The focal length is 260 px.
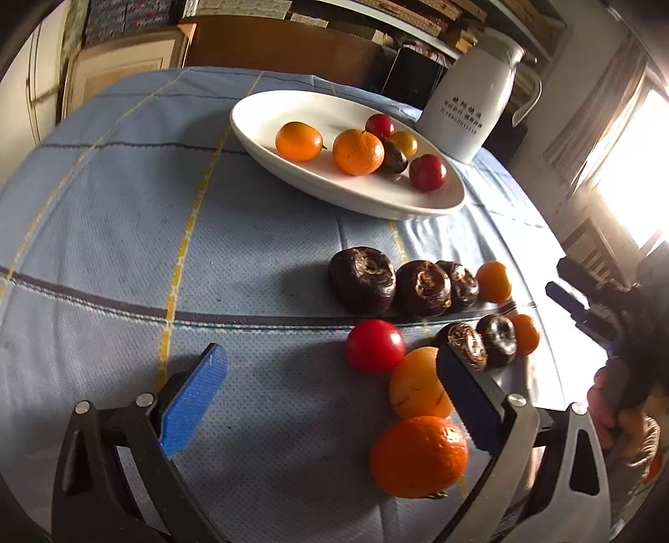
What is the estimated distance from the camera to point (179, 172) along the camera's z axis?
17.4 centimetres

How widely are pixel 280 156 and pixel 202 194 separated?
8.0 cm

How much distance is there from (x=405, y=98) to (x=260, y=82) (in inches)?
34.14

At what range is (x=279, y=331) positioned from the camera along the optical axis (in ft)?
0.435

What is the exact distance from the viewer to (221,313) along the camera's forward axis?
0.127 meters

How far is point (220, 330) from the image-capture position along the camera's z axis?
0.399ft

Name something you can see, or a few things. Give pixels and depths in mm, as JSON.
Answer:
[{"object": "tangerine", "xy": [419, 456], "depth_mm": 78}, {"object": "tall white jug", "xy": [473, 105], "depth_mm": 333}, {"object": "white oval dish", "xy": [259, 125], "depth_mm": 228}]

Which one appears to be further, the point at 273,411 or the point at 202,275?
the point at 202,275

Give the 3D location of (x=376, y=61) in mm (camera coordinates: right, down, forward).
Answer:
(203, -954, 840)

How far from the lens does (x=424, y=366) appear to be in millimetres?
116

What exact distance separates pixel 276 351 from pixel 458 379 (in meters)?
0.087

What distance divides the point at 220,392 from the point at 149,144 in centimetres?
23.8

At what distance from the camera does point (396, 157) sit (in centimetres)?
22.9

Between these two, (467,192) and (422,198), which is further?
(467,192)

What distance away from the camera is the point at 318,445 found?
0.103 metres

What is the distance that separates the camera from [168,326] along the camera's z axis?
11.2 centimetres

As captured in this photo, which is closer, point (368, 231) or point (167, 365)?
point (167, 365)

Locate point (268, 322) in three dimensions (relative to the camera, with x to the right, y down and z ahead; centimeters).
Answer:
(-3.3, 2.5, 13.3)
